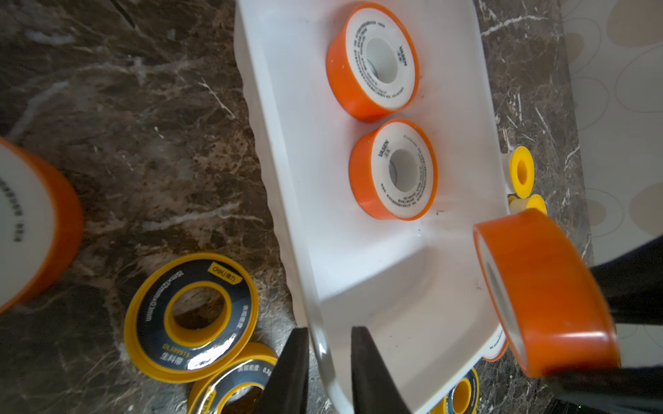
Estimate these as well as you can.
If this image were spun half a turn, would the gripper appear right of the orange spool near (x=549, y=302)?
Yes.
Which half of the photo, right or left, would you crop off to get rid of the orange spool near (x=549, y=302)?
Right.
